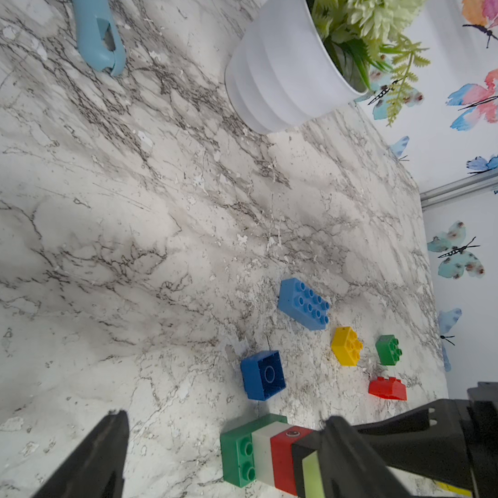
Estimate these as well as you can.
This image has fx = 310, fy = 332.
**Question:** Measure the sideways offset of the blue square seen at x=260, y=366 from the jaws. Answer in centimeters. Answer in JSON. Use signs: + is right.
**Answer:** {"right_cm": 3.6}

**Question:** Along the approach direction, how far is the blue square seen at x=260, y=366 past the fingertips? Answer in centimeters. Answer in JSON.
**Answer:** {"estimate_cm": 13.7}

